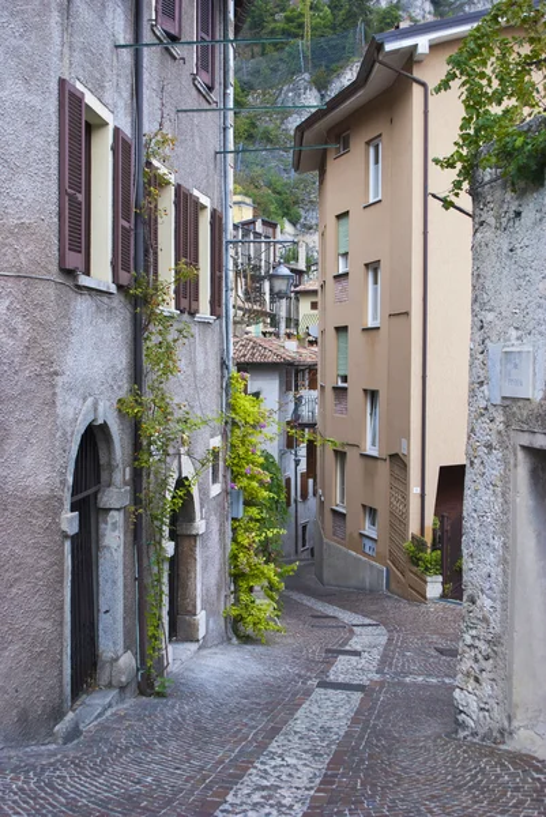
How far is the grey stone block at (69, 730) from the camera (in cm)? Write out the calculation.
Edges: (77, 716), (55, 742)
Physical span ≈ 27.3 cm
Span in pixels = √((77 − 55)² + (742 − 716)²) = 34 px
Focal length ≈ 960 px
Depth = focal length × physical span / span in pixels = 960 × 27.3 / 34 = 770.8 cm
